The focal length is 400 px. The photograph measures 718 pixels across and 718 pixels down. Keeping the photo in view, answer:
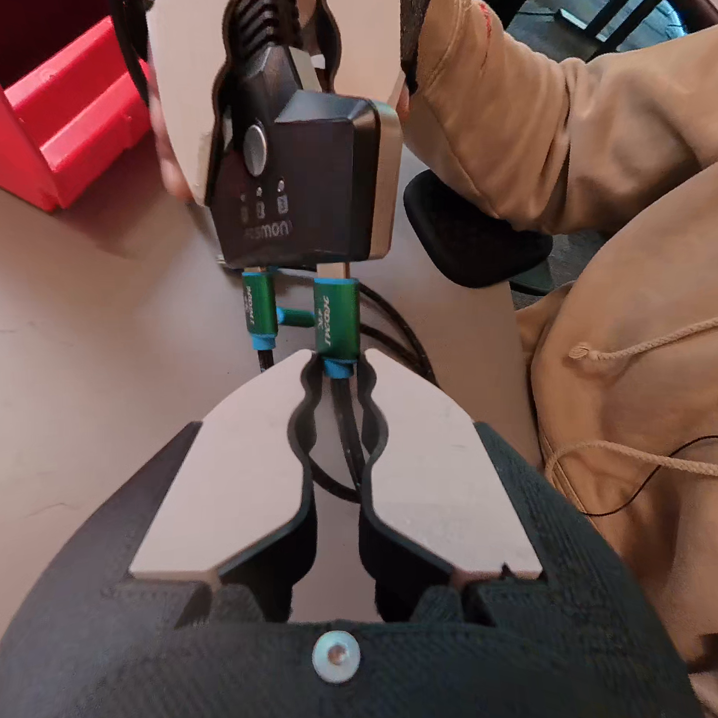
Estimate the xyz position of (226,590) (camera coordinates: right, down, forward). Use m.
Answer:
(-0.020, 0.035, 0.057)

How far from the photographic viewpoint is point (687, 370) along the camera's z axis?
284 millimetres

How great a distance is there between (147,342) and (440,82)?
27.0cm

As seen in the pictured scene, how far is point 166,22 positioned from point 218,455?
13.7 cm

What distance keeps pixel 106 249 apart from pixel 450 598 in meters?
0.282

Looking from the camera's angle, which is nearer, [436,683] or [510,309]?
[436,683]

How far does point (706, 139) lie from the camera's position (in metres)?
0.303

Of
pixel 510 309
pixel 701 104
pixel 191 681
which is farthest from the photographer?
pixel 510 309

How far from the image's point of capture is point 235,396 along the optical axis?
10.1 cm

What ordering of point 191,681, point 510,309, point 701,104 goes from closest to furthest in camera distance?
point 191,681, point 701,104, point 510,309

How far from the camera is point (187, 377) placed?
0.805 ft

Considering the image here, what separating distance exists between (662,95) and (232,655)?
16.62 inches

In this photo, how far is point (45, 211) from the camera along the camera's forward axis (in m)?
0.243

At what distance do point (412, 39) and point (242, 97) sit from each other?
63mm

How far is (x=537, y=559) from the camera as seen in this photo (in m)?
0.065

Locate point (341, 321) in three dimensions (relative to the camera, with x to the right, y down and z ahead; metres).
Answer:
(-0.006, -0.011, 0.128)

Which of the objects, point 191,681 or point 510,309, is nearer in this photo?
point 191,681

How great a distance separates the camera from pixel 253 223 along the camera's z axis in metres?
0.138

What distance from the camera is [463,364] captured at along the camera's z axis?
0.354m

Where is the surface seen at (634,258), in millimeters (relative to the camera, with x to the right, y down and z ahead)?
(213, -76, 330)

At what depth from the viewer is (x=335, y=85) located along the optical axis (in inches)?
5.48

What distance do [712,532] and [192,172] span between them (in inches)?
13.55

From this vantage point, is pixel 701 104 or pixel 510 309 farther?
pixel 510 309
